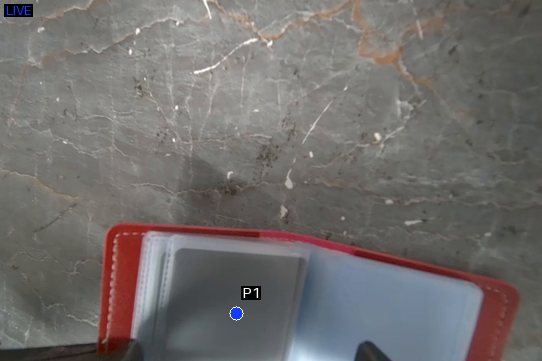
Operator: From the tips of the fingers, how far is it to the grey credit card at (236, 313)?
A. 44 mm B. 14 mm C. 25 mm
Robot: B
